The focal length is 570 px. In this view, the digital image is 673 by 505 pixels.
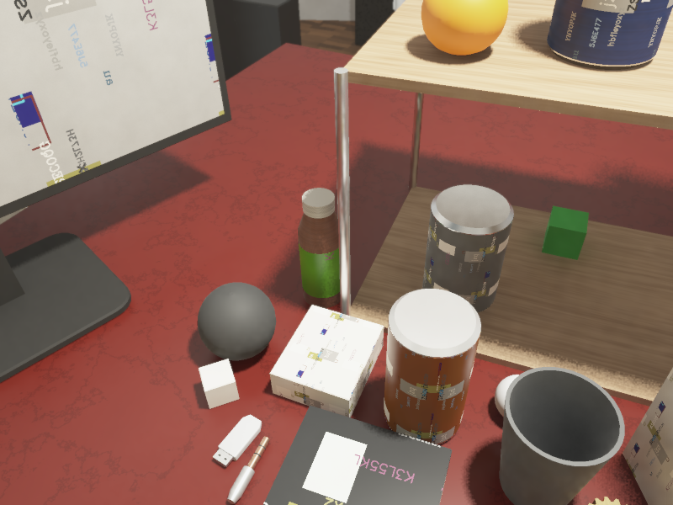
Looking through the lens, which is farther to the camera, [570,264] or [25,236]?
[25,236]

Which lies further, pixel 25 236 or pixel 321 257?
pixel 25 236

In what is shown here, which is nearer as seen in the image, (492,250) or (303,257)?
(492,250)

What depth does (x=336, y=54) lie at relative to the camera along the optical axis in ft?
3.56

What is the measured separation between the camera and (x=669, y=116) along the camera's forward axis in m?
0.34

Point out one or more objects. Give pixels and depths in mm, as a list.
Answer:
- ball (236,321): 488 mm
- cube (565,232): 600 mm
- plug (237,440): 462 mm
- cup (559,430): 430 mm

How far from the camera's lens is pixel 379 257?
2.059 feet

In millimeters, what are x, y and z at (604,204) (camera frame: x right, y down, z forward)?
(333, -59, 704)

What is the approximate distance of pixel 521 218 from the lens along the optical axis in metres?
0.67

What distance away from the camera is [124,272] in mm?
631

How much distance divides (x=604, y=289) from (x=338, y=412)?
1.011ft

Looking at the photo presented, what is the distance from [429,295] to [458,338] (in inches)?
1.75

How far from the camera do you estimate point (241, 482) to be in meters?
0.43

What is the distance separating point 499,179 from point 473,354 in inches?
15.99

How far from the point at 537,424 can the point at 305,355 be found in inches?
7.76

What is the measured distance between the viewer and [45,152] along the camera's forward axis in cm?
53.0

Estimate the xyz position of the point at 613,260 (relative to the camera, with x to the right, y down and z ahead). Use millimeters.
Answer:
(301, 9, 614)

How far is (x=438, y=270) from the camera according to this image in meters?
0.53
